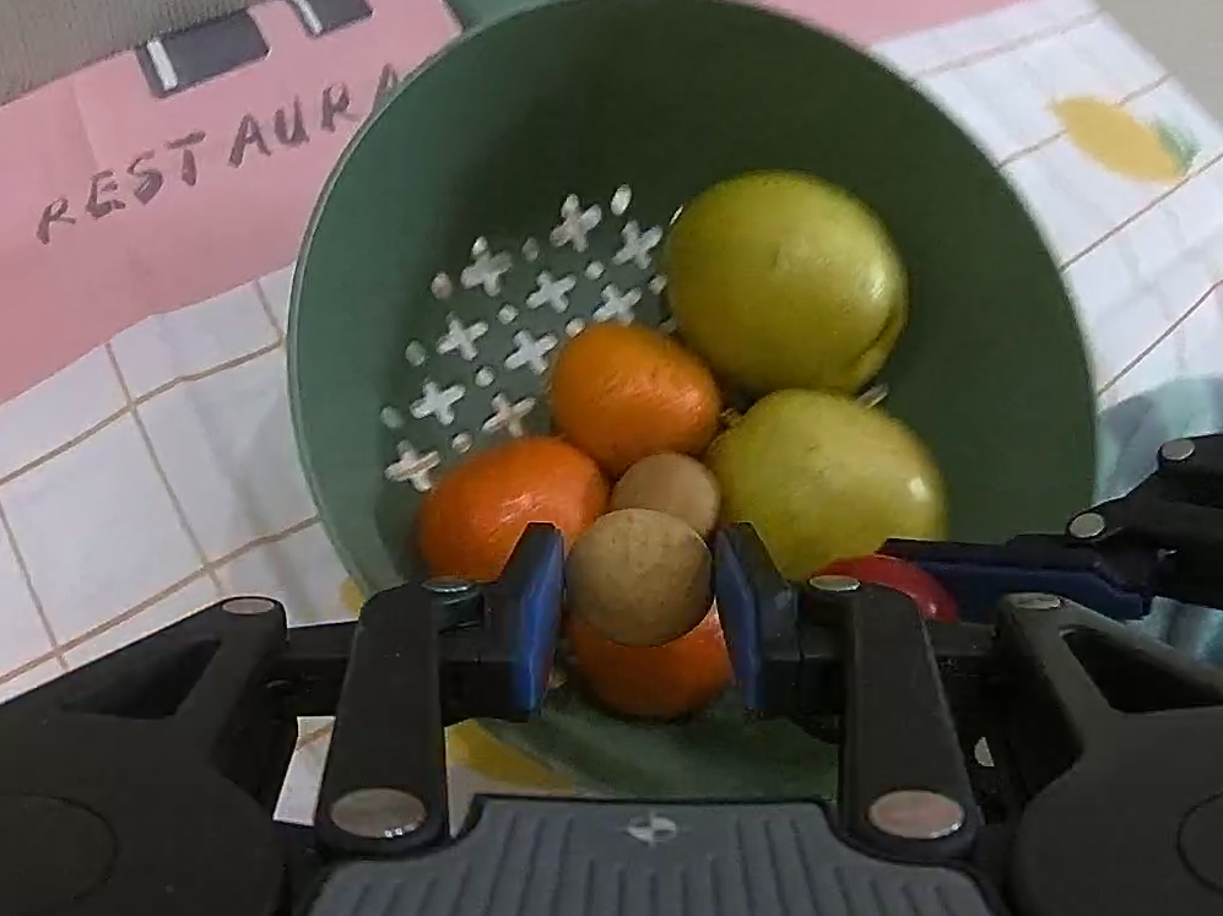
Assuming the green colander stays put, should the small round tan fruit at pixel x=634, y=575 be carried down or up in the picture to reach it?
up
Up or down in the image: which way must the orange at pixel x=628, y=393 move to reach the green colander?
up
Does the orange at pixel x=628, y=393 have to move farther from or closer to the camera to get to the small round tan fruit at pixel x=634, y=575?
closer
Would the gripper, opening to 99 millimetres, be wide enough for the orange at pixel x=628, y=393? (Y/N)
Y
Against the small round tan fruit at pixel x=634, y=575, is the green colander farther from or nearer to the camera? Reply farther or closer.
farther
